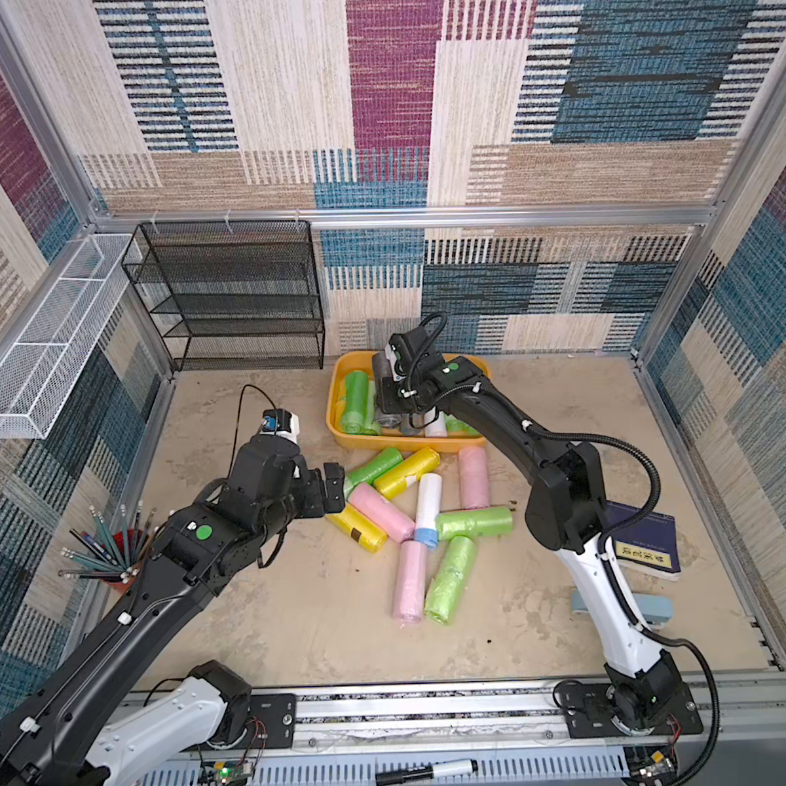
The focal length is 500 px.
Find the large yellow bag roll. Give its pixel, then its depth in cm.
(339, 401), 109.4 cm
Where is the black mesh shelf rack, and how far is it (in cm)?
(227, 289), 111.3 cm
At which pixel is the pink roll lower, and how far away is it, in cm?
(411, 555), 89.1 cm
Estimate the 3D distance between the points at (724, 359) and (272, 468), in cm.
91.8
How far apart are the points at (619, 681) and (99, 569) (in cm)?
79.2
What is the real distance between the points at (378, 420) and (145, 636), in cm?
60.5
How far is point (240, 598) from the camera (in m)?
0.869
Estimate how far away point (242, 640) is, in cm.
82.6
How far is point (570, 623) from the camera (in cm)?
84.3
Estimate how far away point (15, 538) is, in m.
0.762
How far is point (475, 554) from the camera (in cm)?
90.2
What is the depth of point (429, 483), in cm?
97.8
